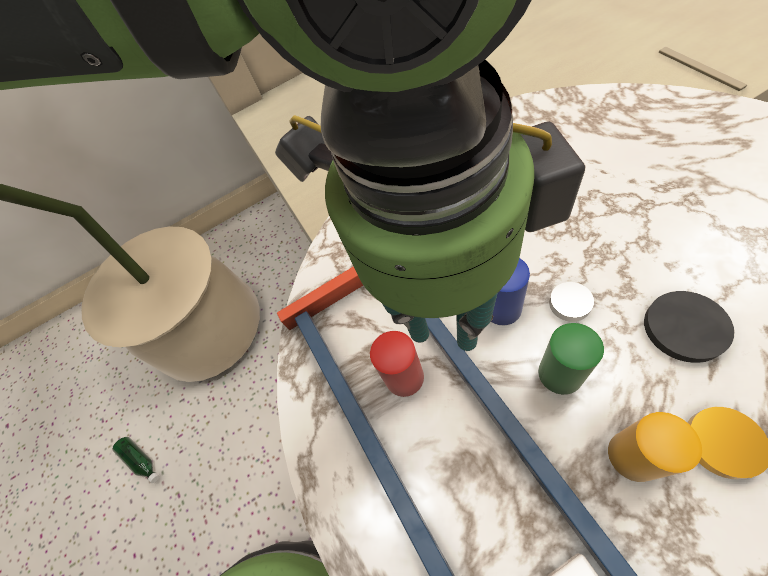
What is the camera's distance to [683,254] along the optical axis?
0.593 meters

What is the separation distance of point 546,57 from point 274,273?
1.201m

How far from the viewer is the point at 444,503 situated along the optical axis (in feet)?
1.623

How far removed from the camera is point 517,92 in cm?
97.6

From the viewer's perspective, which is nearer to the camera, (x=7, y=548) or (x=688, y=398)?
(x=688, y=398)

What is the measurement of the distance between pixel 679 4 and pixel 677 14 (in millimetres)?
44

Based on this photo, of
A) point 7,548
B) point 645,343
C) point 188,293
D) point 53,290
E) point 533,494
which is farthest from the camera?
point 53,290

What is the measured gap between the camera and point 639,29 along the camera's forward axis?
1004mm

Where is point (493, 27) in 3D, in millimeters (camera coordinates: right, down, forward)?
(23, -54, 85)

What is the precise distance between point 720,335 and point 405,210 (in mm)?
570

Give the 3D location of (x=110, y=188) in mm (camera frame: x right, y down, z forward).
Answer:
(-1040, -378, 1558)

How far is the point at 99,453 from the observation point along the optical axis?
1.439 meters

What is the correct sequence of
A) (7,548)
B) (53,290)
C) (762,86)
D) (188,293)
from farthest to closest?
(53,290)
(7,548)
(188,293)
(762,86)

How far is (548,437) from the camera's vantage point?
50.9cm

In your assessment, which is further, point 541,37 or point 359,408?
point 541,37

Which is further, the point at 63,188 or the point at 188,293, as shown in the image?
the point at 63,188

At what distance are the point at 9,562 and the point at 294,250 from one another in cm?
138.7

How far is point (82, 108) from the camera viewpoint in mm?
1334

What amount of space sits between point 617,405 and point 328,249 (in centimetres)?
49.1

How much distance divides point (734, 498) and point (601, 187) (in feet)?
1.503

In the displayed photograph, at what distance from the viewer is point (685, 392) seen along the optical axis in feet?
1.655

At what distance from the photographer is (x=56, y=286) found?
1.732 m

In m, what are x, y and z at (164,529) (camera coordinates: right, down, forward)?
(-0.682, 0.750, 1.272)
